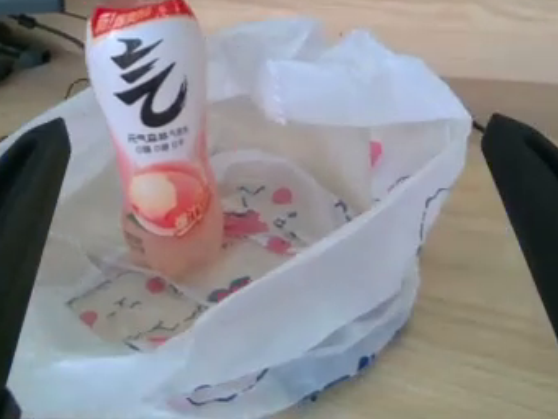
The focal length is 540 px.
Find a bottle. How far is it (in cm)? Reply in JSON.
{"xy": [148, 51], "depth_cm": 26.0}
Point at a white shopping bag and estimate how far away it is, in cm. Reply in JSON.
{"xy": [208, 349], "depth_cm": 21.0}
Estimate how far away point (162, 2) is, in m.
0.262
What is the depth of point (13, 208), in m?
0.090
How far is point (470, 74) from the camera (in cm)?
57.8
